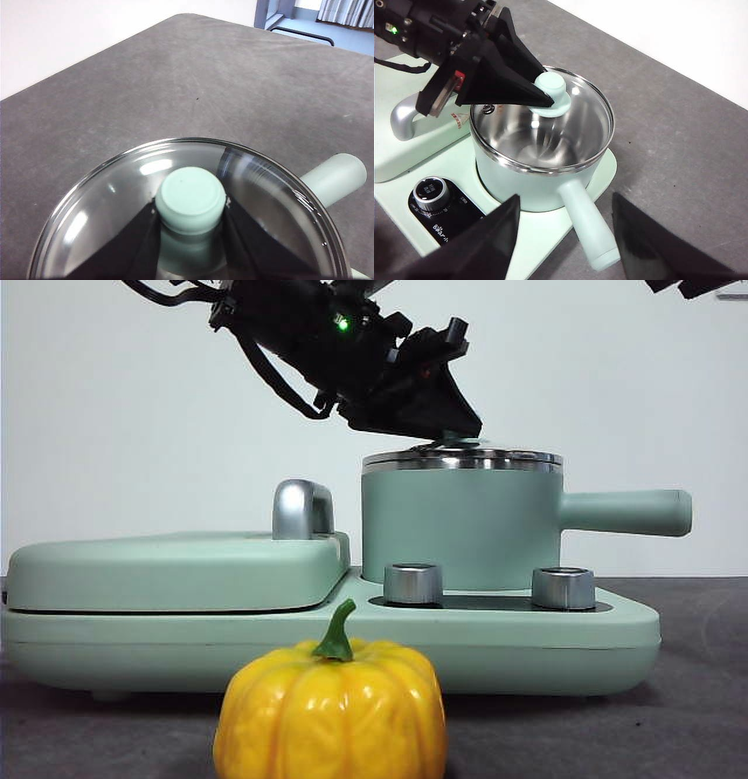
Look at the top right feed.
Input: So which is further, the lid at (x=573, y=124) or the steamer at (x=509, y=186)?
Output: the lid
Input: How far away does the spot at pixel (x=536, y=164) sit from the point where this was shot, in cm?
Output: 35.0 centimeters
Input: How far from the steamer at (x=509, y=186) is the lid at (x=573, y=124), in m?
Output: 0.115 meters
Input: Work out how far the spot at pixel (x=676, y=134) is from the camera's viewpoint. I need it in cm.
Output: 51.9 centimeters
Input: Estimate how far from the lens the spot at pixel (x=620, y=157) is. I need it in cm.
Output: 45.8 centimeters
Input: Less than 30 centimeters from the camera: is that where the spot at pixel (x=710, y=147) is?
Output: no
